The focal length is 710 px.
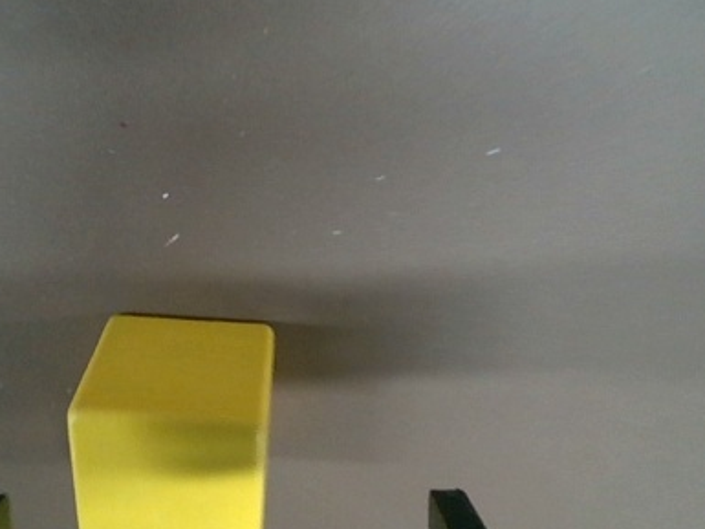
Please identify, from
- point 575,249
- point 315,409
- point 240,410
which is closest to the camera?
point 240,410

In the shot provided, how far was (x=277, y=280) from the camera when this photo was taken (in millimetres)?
213

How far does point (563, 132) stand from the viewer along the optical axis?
0.198 meters

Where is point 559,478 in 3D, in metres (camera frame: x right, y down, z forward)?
(0.070, 0.073, 0.253)

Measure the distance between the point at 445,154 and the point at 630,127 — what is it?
49 mm

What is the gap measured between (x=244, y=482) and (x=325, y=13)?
0.124 m

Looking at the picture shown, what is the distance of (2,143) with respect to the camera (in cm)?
18.8

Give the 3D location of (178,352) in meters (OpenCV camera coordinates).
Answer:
(-0.051, 0.026, 0.203)

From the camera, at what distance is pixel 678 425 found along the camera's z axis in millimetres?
245

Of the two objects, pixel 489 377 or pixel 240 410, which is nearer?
pixel 240 410

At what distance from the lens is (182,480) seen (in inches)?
7.31

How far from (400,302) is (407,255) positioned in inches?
0.63

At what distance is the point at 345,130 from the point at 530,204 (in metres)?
0.057

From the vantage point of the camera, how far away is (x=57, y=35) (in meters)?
0.177

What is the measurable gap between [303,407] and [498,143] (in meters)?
0.104

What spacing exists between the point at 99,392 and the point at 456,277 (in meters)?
0.107

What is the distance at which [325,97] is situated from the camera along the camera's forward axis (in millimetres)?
189

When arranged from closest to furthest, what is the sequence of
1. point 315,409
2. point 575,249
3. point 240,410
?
point 240,410
point 575,249
point 315,409

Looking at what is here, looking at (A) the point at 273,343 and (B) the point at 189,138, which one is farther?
(A) the point at 273,343

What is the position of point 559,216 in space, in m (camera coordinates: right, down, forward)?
(0.058, -0.014, 0.209)

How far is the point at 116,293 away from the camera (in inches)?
8.35

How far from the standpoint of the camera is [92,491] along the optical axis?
18.5 cm

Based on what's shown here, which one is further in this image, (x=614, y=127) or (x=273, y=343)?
(x=273, y=343)
